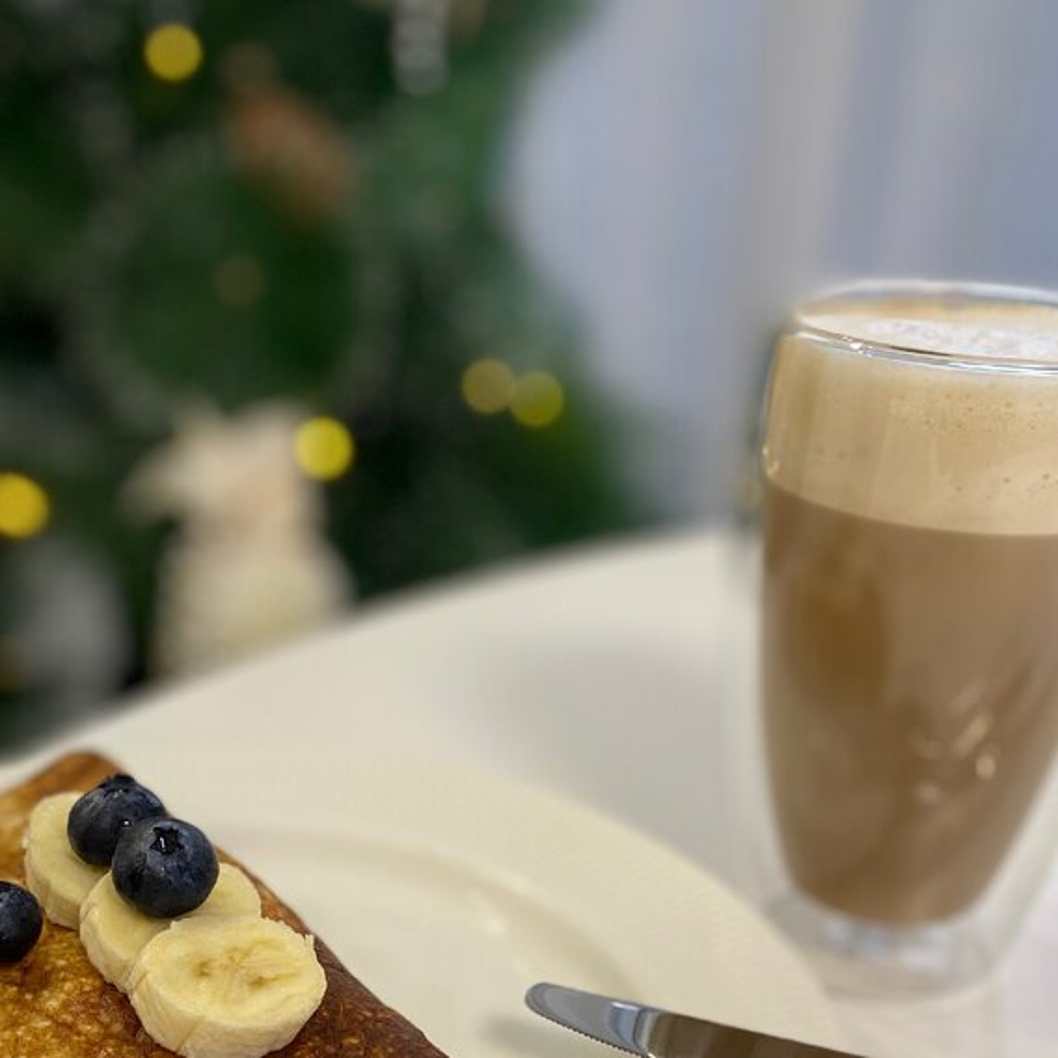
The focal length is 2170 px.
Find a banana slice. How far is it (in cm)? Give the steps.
Pixel: (226, 988)
Opposite edges: (127, 993), (325, 980)
Size in pixels = √((325 − 127)² + (993 − 980)²) = 198 px
Actual size ≈ 3.2 cm
Distance = focal length × actual size ÷ size in pixels = 2170 × 3.2 ÷ 198 = 35.1 cm
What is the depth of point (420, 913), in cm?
43.0
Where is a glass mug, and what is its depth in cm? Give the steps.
Pixel: (947, 604)
Opposite edges: (874, 988), (1014, 289)
Size in pixels = √((1014 − 874)² + (988 − 289)²) = 713 px
Actual size ≈ 14.0 cm
Distance = focal length × actual size ÷ size in pixels = 2170 × 14.0 ÷ 713 = 42.6 cm
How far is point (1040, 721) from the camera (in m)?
0.43
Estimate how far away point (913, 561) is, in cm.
41.5
